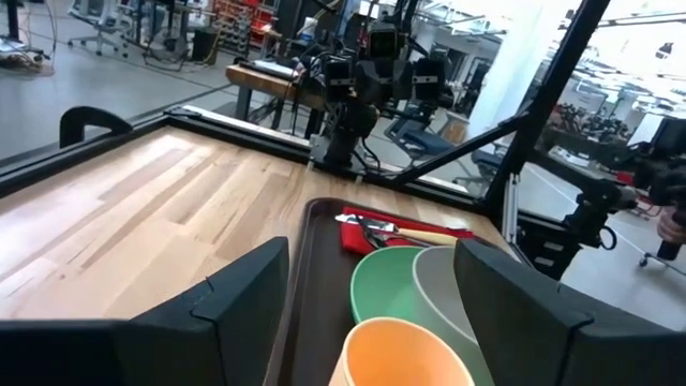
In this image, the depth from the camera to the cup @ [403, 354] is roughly 25 centimetres.
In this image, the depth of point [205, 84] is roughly 439 centimetres.
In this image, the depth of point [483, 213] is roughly 78 centimetres.
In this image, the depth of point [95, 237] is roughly 37 centimetres.
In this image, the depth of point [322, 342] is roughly 33 centimetres.
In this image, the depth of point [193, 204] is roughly 48 centimetres.
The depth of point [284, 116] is 311 centimetres.
